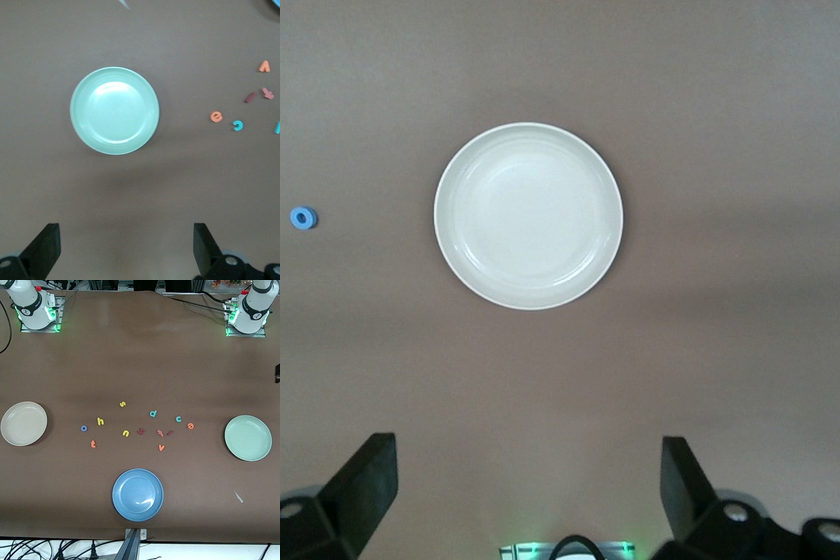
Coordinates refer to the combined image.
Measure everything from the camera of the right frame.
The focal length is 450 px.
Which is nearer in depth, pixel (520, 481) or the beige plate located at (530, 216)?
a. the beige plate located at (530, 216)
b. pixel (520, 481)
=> a
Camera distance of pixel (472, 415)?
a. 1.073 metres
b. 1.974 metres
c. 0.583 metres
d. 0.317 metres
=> c
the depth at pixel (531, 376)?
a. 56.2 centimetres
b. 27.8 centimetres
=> a
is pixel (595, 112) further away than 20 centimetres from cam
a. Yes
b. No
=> a
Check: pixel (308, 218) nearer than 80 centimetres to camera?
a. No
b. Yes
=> b
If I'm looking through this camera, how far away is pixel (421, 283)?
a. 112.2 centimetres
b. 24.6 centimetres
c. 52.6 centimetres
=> c
